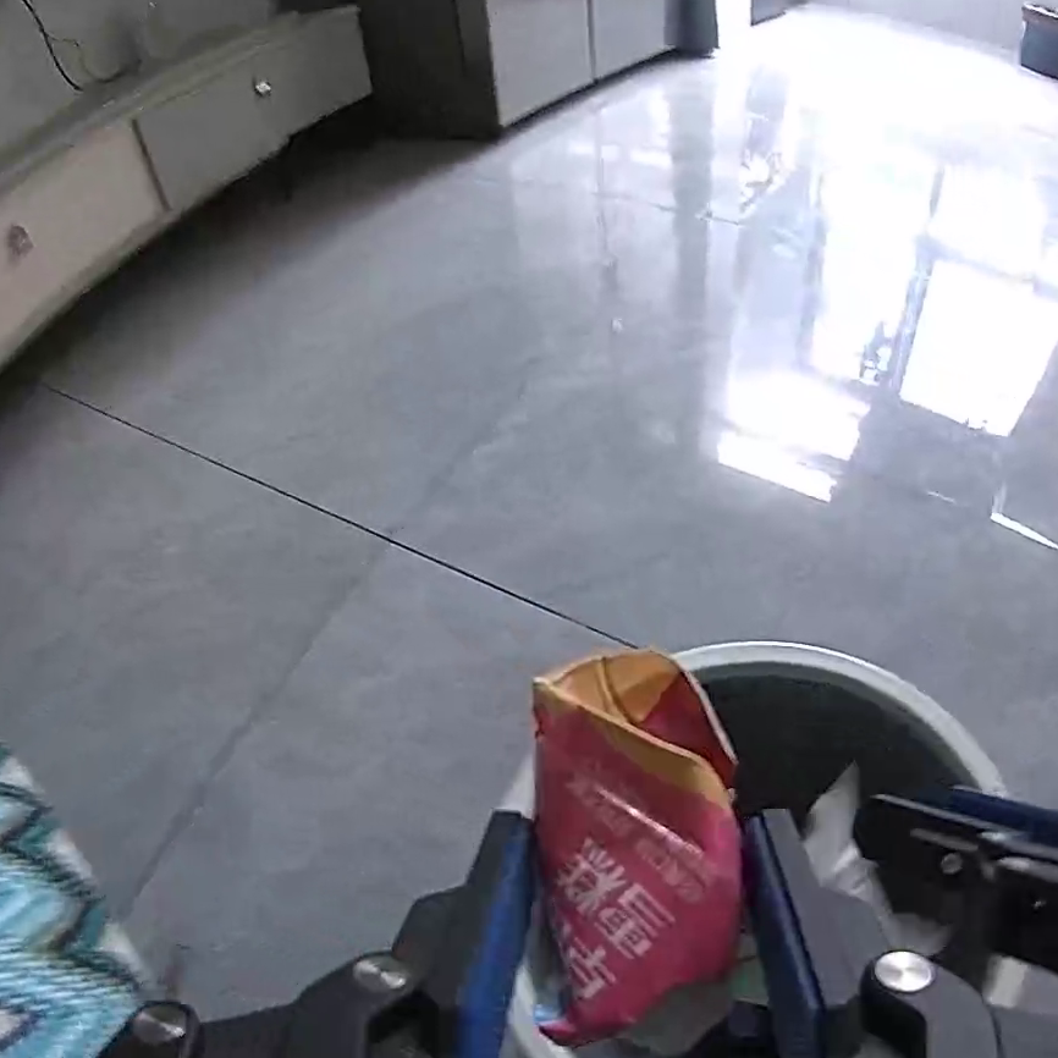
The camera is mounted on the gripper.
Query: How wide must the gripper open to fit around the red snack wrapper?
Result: 3.0 cm
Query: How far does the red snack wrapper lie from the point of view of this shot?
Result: 11.3 cm
